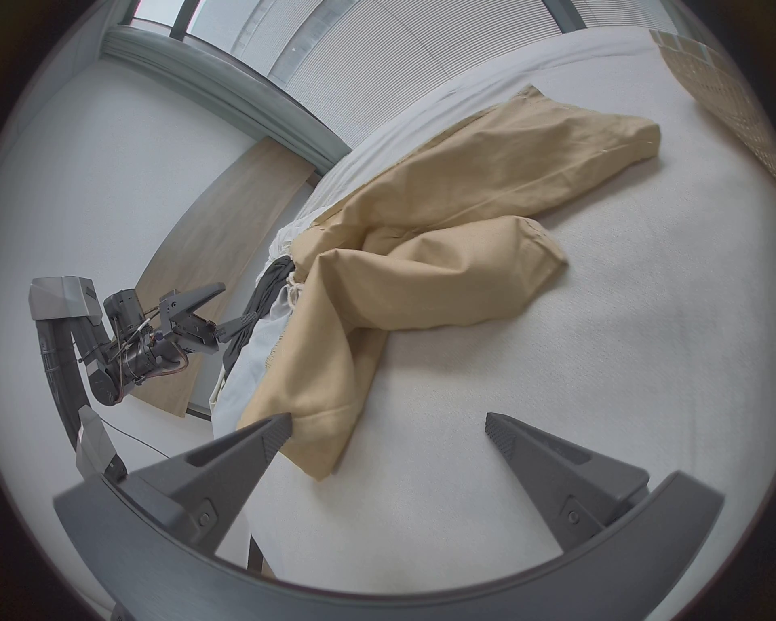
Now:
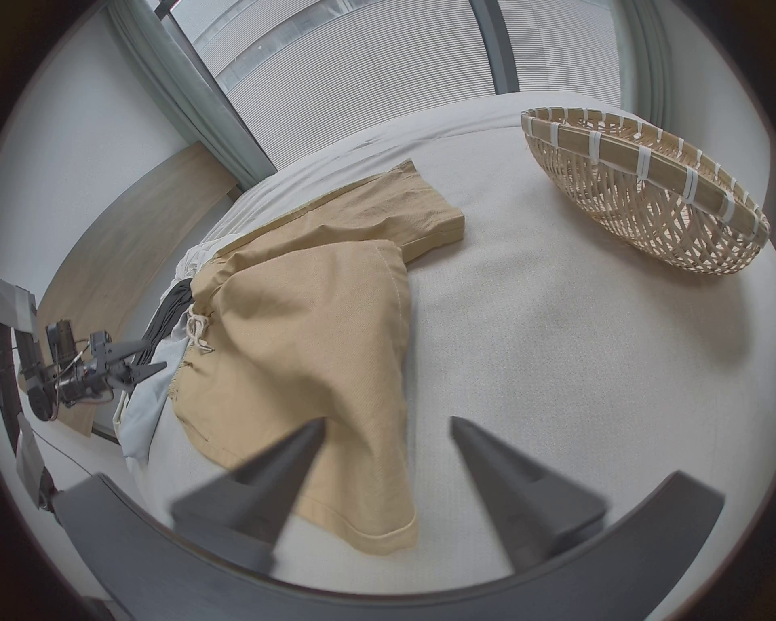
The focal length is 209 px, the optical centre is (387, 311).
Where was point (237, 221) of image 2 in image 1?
[324, 198]
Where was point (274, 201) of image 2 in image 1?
[363, 167]
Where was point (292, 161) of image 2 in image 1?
[366, 136]
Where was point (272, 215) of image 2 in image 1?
[367, 178]
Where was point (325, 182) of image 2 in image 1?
[424, 131]
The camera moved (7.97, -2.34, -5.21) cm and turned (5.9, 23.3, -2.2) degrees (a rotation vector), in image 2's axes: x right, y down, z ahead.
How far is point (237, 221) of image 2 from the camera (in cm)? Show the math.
In image 1: (324, 198)
Lens distortion: too large to triangulate
Estimated depth ≈ 61.0 cm
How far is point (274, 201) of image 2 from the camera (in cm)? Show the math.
In image 1: (363, 167)
Lens distortion: too large to triangulate
Estimated depth ≈ 52.0 cm
